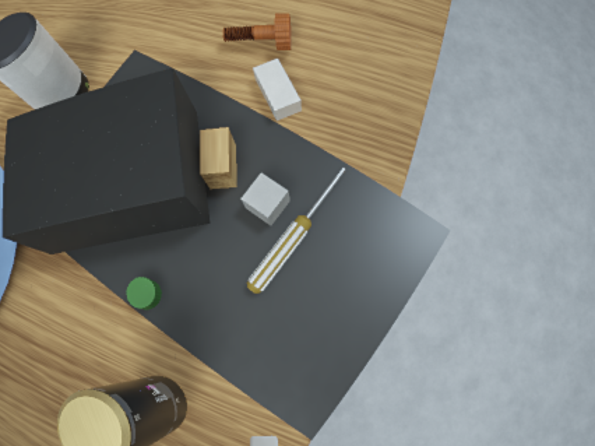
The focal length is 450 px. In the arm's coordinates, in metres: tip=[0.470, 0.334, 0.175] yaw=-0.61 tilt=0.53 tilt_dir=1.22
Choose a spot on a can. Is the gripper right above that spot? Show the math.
Can: pixel (119, 420)
Spot straight below the gripper: (240, 371)
Offset right in the image ≈ -0.052 m
Offset up in the image ≈ -0.022 m
Image right, in the arm's axes = (cos(yaw), sin(yaw)) = (cos(-0.61), sin(-0.61)) = (0.820, -0.573)
Image up, in the arm's axes = (-sin(yaw), cos(yaw)) = (0.573, 0.820)
Move = offset right × image right + offset up × image up = -0.052 × (0.820, -0.573) + (-0.022) × (0.573, 0.820) = (-0.055, 0.012) m
Goal = tip + move = (0.470, 0.334) + (-0.055, 0.012) = (0.415, 0.346) m
Distance to move = √((-0.055)² + 0.012²) = 0.056 m
Lined up (within 0.02 m)? 0.056 ≥ 0.02, so no
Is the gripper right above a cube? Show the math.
Cube: pixel (266, 199)
Spot straight below the gripper: (240, 371)
Offset right in the image ≈ 0.025 m
Offset up in the image ≈ 0.143 m
Image right, in the arm's axes = (cos(yaw), sin(yaw)) = (cos(-0.61), sin(-0.61)) = (0.820, -0.573)
Image up, in the arm's axes = (-sin(yaw), cos(yaw)) = (0.573, 0.820)
Move = offset right × image right + offset up × image up = 0.025 × (0.820, -0.573) + 0.143 × (0.573, 0.820) = (0.102, 0.103) m
Goal = tip + move = (0.470, 0.334) + (0.102, 0.103) = (0.572, 0.437) m
Distance to move = √(0.102² + 0.103²) = 0.145 m
Lined up (within 0.02 m)? 0.145 ≥ 0.02, so no
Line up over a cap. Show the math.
Cap: pixel (144, 292)
Spot straight below the gripper: (240, 371)
Offset right in the image ≈ -0.082 m
Offset up in the image ≈ 0.067 m
Image right, in the arm's axes = (cos(yaw), sin(yaw)) = (cos(-0.61), sin(-0.61)) = (0.820, -0.573)
Image up, in the arm's axes = (-sin(yaw), cos(yaw)) = (0.573, 0.820)
Move = offset right × image right + offset up × image up = -0.082 × (0.820, -0.573) + 0.067 × (0.573, 0.820) = (-0.029, 0.102) m
Goal = tip + move = (0.470, 0.334) + (-0.029, 0.102) = (0.441, 0.436) m
Distance to move = √((-0.029)² + 0.102²) = 0.106 m
Lined up already (within 0.02 m)? 0.106 ≥ 0.02, so no
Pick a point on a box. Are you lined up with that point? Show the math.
Box: pixel (104, 167)
Spot straight below the gripper: (240, 371)
Offset right in the image ≈ -0.097 m
Offset up in the image ≈ 0.160 m
Image right, in the arm's axes = (cos(yaw), sin(yaw)) = (cos(-0.61), sin(-0.61)) = (0.820, -0.573)
Image up, in the arm's axes = (-sin(yaw), cos(yaw)) = (0.573, 0.820)
Move = offset right × image right + offset up × image up = -0.097 × (0.820, -0.573) + 0.160 × (0.573, 0.820) = (0.012, 0.187) m
Goal = tip + move = (0.470, 0.334) + (0.012, 0.187) = (0.482, 0.521) m
Distance to move = √(0.012² + 0.187²) = 0.187 m
Lined up (within 0.02 m)? 0.187 ≥ 0.02, so no
